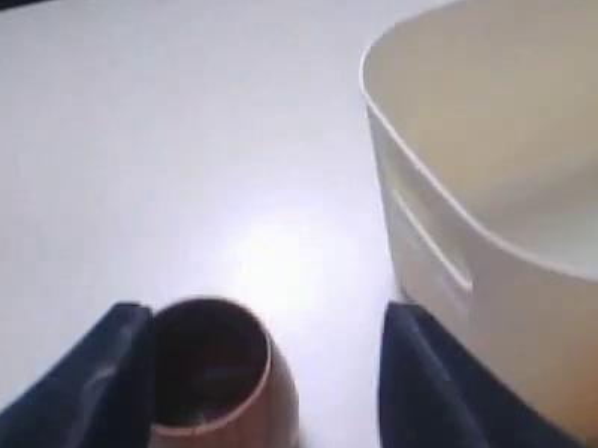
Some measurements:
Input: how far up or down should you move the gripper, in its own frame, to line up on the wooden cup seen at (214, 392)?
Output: It's 159 millimeters down.
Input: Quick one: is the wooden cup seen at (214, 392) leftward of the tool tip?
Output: yes
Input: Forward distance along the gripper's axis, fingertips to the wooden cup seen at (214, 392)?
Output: Close to 194 millimeters.
